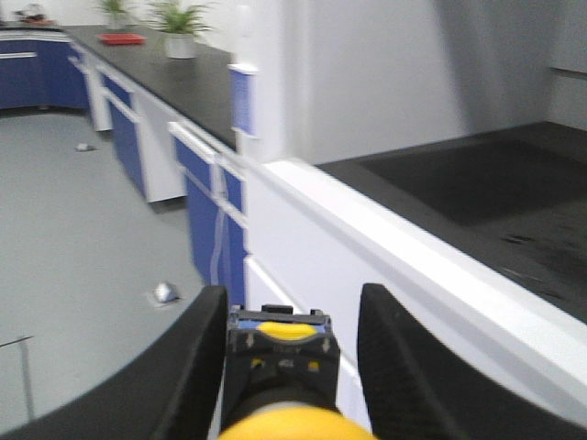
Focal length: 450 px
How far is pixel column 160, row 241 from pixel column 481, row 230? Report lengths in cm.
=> Roughly 194.5cm.
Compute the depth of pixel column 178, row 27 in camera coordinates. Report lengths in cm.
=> Roughly 240.8cm.
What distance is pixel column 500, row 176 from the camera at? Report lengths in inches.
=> Roughly 27.7in.
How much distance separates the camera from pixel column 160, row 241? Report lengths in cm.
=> Roughly 227.2cm.
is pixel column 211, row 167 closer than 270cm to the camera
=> Yes.
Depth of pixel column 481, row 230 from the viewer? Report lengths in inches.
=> Roughly 21.6in.
